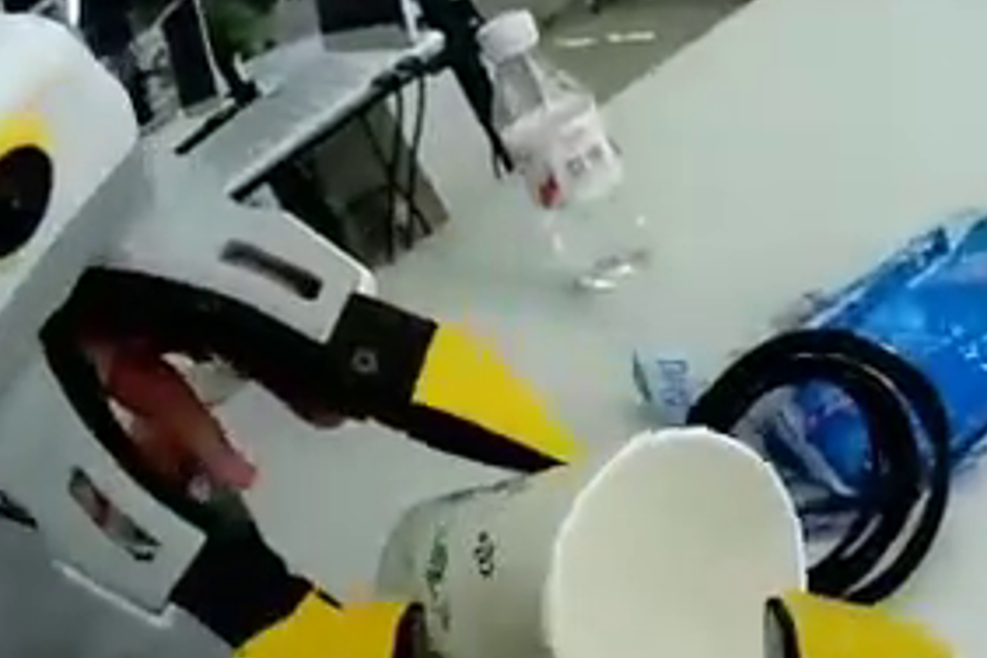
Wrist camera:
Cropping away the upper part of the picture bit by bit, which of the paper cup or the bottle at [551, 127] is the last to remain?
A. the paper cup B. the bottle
A
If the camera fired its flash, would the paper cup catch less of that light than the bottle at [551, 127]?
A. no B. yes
A
